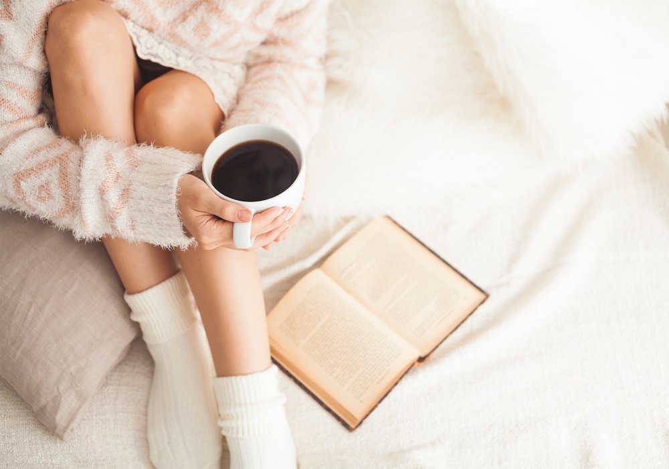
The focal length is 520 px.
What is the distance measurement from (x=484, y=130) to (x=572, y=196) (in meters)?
0.20

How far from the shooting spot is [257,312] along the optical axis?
0.71 m

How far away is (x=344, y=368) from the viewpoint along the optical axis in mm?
790

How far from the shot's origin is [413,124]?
2.98ft

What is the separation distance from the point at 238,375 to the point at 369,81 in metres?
0.53

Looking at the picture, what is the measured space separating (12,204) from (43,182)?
0.09m

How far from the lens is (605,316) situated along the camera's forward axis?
83 cm

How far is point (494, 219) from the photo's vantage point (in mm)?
932

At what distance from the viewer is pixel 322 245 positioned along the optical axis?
912 millimetres

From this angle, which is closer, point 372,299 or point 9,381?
point 9,381

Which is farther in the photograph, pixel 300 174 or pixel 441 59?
pixel 441 59

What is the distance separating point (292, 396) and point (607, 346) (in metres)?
0.49

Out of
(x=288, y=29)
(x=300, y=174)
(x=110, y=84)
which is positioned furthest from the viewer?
(x=288, y=29)

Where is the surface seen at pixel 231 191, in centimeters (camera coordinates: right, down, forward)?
(-12, -5, 58)

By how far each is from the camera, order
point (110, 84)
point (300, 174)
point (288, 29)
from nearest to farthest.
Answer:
point (300, 174), point (110, 84), point (288, 29)

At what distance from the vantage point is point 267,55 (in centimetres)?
80

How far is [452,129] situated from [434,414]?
1.56 feet

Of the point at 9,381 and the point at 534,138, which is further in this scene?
the point at 534,138

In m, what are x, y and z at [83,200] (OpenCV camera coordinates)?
(-0.30, -0.04, 0.62)

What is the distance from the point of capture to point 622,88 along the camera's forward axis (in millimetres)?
838

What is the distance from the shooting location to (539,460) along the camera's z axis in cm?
73

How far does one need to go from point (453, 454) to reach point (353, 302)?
26 centimetres

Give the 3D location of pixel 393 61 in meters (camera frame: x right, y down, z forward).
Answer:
(0.10, -0.29, 0.88)
